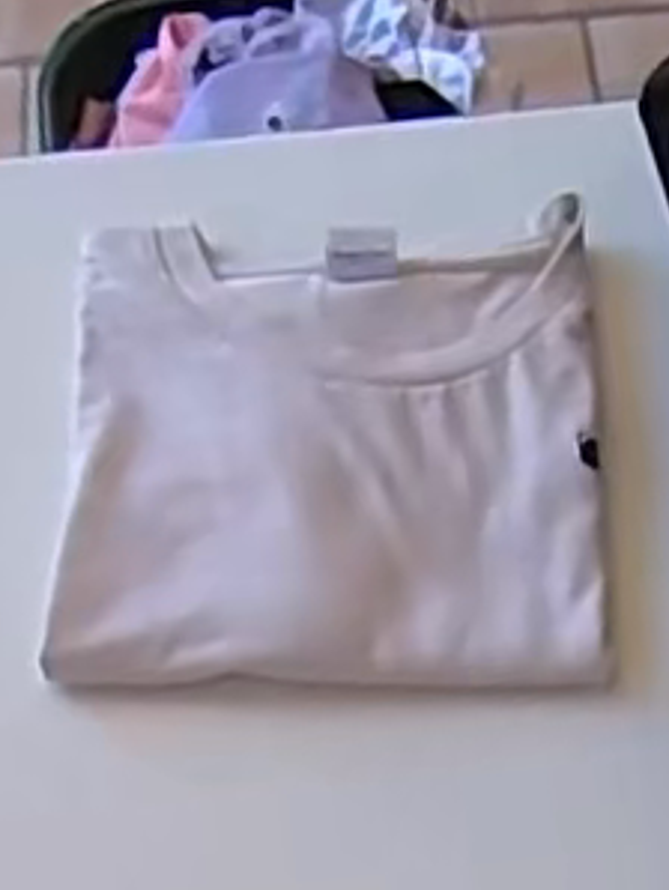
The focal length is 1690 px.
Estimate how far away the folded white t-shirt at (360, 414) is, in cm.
65.7
